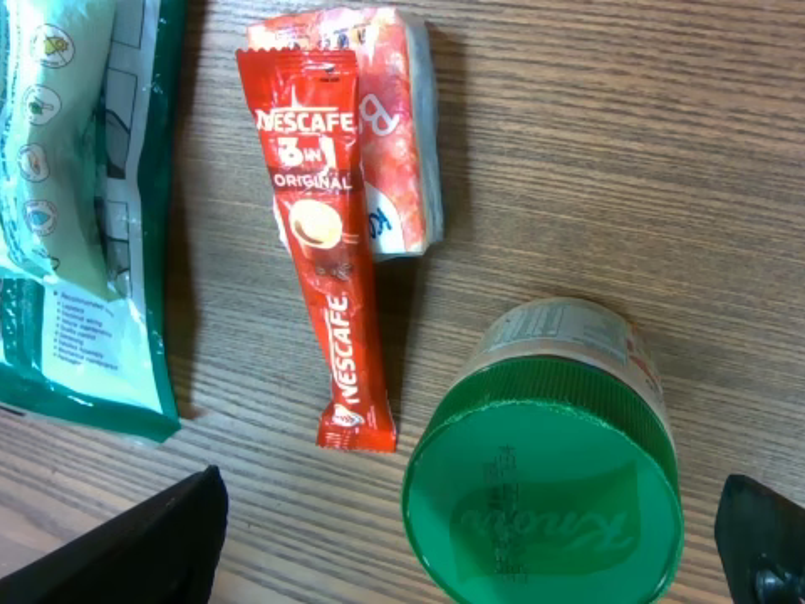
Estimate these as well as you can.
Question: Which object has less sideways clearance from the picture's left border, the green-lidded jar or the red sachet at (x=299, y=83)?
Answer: the red sachet

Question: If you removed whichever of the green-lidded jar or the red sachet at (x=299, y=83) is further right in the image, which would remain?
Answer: the red sachet

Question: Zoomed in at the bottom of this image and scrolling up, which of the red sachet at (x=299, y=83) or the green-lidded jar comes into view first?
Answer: the green-lidded jar

